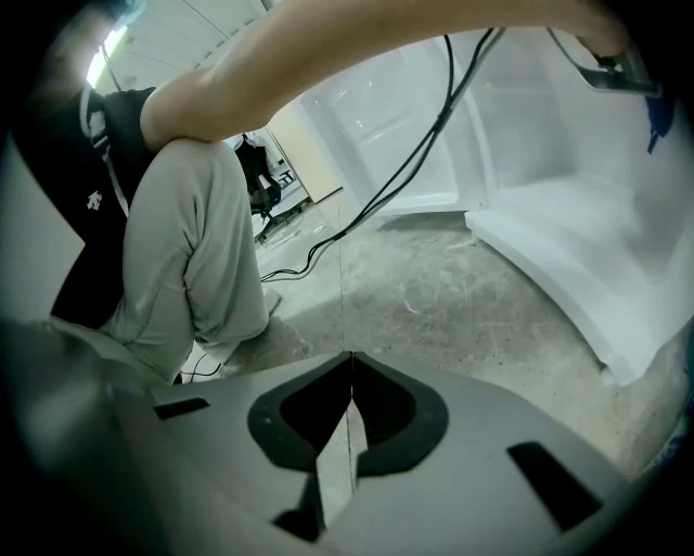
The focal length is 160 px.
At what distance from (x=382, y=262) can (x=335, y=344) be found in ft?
0.623

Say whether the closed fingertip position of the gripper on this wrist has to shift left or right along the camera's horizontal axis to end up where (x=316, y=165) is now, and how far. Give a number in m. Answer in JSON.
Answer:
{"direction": "left", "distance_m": 0.378}

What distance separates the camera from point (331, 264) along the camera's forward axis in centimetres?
46.1

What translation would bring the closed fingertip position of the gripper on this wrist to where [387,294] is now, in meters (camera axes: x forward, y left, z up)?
(0.163, -0.071, 0.019)

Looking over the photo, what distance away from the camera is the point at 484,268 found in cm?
19.7

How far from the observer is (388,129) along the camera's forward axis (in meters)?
0.242

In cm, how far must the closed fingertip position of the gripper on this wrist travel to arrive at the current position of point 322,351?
16.6

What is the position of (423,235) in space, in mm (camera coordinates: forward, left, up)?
(330, -158, 85)

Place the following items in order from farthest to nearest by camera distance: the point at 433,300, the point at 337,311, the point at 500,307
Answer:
1. the point at 337,311
2. the point at 433,300
3. the point at 500,307

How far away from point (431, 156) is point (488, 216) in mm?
139

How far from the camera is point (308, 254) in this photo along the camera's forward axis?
2.075ft

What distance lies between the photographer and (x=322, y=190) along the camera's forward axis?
70.70 inches

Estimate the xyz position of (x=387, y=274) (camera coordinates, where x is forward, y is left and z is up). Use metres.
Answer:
(0.305, -0.072, 0.001)

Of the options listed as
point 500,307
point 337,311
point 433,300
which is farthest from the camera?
point 337,311

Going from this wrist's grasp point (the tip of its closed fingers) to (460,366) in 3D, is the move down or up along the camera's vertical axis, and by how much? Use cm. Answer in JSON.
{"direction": "down", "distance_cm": 4.2}

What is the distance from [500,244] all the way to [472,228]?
0.067 m

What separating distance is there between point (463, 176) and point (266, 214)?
232.8cm

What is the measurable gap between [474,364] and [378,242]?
33.0 cm

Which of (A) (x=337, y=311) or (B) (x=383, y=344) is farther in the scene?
(A) (x=337, y=311)

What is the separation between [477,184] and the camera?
0.195 meters

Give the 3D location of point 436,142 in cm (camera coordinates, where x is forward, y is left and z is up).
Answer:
(19.8, -13.6, 20.8)

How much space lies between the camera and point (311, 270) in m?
0.503

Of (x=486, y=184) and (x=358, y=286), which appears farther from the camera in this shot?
(x=358, y=286)

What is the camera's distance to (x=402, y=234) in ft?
1.240

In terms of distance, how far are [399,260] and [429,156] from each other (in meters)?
0.199

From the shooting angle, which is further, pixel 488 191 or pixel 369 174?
pixel 369 174

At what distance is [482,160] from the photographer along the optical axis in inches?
6.36
